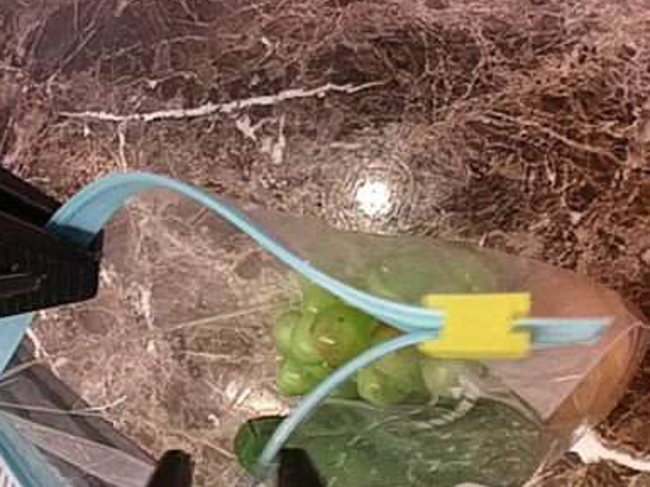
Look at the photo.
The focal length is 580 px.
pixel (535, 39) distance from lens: 25.5 cm.
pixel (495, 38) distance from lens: 26.5 cm.
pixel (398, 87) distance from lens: 28.6 cm.
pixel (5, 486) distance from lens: 37.3 cm.
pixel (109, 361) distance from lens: 34.7 cm.
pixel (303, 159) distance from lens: 30.6 cm.
